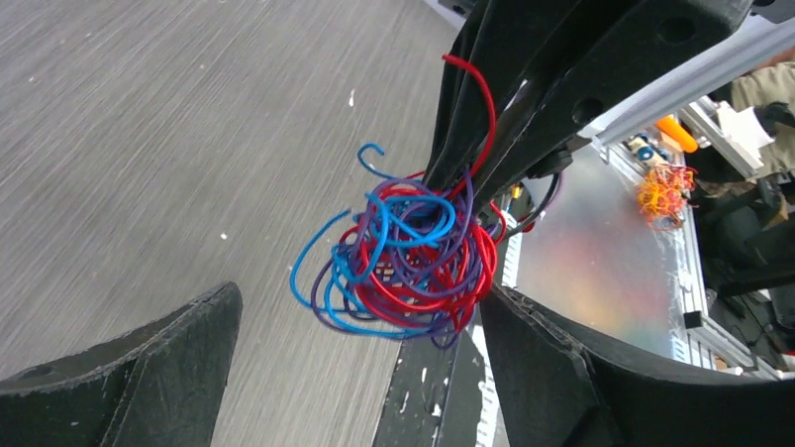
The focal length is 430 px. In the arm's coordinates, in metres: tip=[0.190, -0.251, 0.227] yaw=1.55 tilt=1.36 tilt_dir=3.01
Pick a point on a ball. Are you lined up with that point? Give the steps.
Ball: pixel (401, 262)
Where the gripper would land if lowered vertically: (366, 291)
Offset right in the picture: about 0.005 m
Offset up in the picture: about 0.006 m
Picture right, in the arm's axes = (cos(yaw), sin(yaw)) = (cos(1.55), sin(1.55)) = (0.021, 1.000)
Picture up, in the arm's axes = (-sin(yaw), cos(yaw)) = (-1.000, 0.021)
Move = offset right * picture right + offset up * picture up = 0.005 * (0.021, 1.000) + 0.006 * (-1.000, 0.021) = (-0.006, 0.005) m
Goal = tip + move = (0.190, -0.251) + (-0.006, 0.005) = (0.184, -0.246) m
Length of the move = sqrt((-0.006)^2 + 0.005^2) = 0.008 m
Lined up (within 0.02 m)? 0.008 < 0.02, so yes
